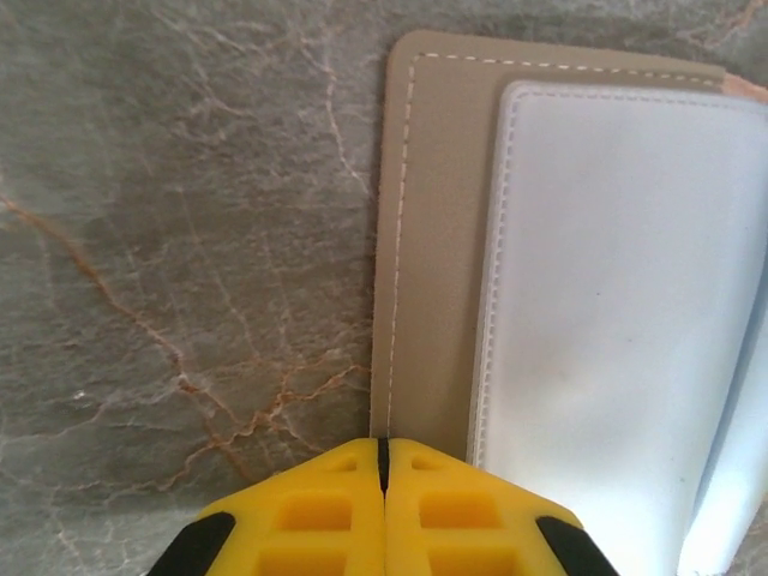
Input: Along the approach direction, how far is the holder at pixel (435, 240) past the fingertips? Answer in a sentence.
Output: Moving straight along its axis, the tool tip reaches the level of the holder at pixel (435, 240) after 8 millimeters.
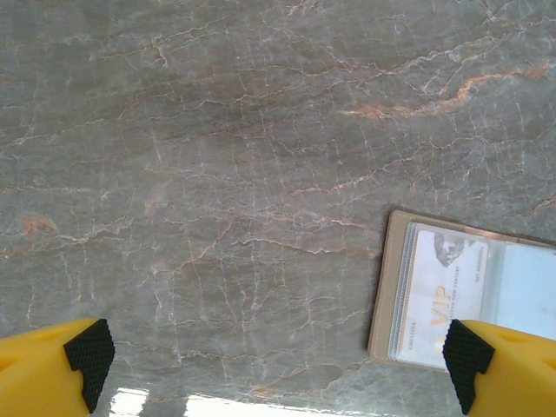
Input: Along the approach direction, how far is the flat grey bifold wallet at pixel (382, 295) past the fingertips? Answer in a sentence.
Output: Moving straight along its axis, the tool tip reaches the level of the flat grey bifold wallet at pixel (382, 295) after 121 millimeters.
